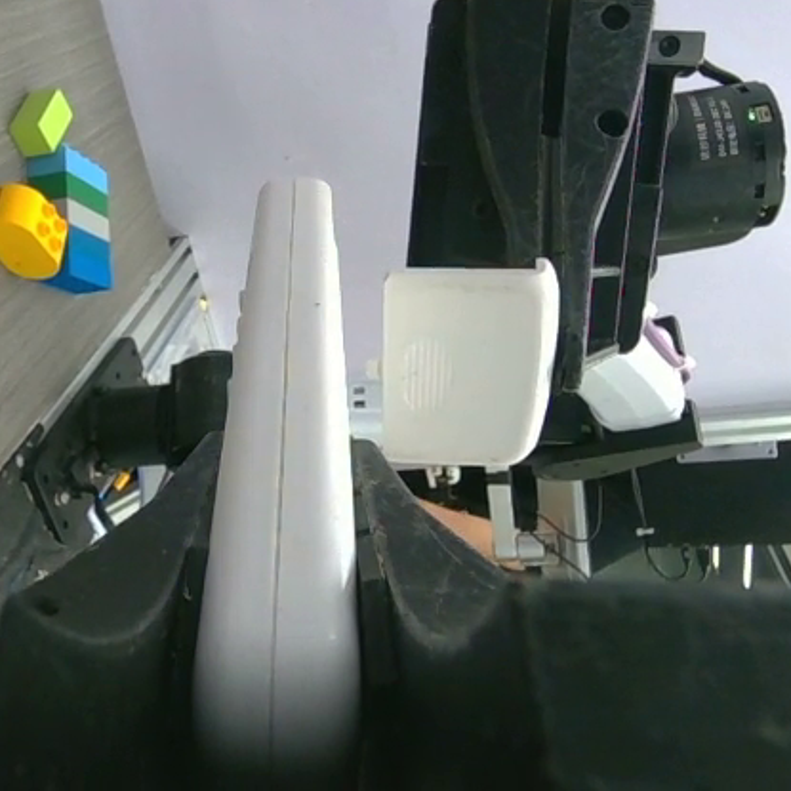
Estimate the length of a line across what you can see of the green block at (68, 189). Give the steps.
True size ≈ 6.3 cm
Edges: (29, 177), (108, 201)
Size in pixels = √((108 − 29)² + (201 − 177)²) = 83 px
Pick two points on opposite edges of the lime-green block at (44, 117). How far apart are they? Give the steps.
True size ≈ 5.5 cm
Edges: (23, 153), (60, 91)
Size in pixels = √((60 − 23)² + (153 − 91)²) = 72 px
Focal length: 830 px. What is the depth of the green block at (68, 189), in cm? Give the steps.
Distance = focal length × true size ÷ size in pixels = 830 × 6.3 ÷ 83 = 63.0 cm
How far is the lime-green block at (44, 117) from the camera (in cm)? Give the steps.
Distance = focal length × true size ÷ size in pixels = 830 × 5.5 ÷ 72 = 63.4 cm
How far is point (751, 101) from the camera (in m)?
0.30
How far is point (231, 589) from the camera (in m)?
0.08
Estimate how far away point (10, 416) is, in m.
0.55
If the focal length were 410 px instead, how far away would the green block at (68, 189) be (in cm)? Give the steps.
Distance = focal length × true size ÷ size in pixels = 410 × 6.3 ÷ 83 = 31.1 cm
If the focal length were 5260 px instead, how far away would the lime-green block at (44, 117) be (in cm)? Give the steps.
Distance = focal length × true size ÷ size in pixels = 5260 × 5.5 ÷ 72 = 401.8 cm
